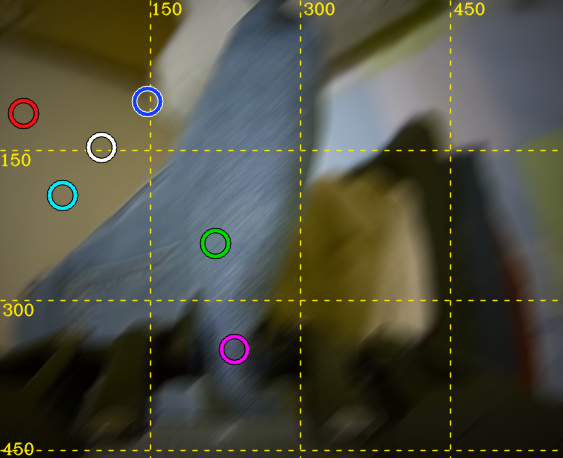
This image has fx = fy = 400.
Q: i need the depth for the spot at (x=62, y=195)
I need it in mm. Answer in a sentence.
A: The estimated depth of the spot at (x=62, y=195) from the camera is 1186 mm.
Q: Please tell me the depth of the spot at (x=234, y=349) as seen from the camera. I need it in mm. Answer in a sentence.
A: From the lens, the spot at (x=234, y=349) is about 104 mm away.
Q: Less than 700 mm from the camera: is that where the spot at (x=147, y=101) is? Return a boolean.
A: False
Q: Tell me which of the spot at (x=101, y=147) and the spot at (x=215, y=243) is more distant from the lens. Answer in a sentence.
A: Of the spot at (x=101, y=147) and the spot at (x=215, y=243), the camera is farther from the spot at (x=101, y=147).
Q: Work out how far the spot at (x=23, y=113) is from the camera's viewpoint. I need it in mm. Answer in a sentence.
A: Seen from the camera, the spot at (x=23, y=113) lies at a depth of 1146 mm.
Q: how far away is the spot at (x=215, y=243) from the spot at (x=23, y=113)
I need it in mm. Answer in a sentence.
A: The estimated distance from the spot at (x=215, y=243) to the spot at (x=23, y=113) is 1387 mm.
